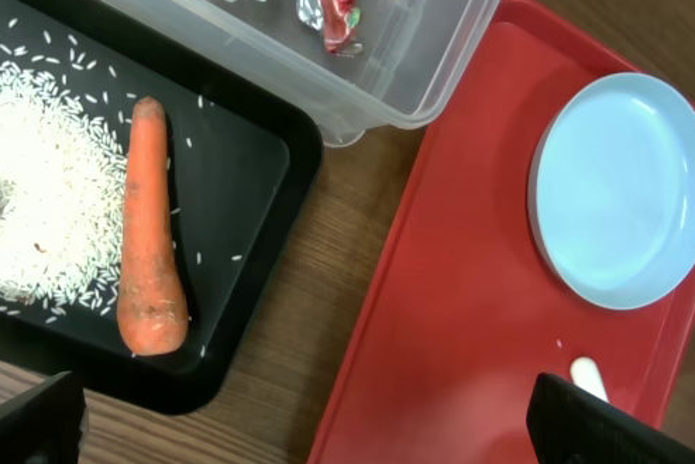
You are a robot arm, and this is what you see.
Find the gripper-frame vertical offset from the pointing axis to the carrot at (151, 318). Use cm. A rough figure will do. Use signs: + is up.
-8
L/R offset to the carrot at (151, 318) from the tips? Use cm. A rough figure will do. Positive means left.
9
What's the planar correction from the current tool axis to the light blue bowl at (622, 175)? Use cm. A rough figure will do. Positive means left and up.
(-26, -5)
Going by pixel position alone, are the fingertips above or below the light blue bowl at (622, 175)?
Below
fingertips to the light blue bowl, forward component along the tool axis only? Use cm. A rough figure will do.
29
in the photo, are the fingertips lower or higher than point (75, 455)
Higher
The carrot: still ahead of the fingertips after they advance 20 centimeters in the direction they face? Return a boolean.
False
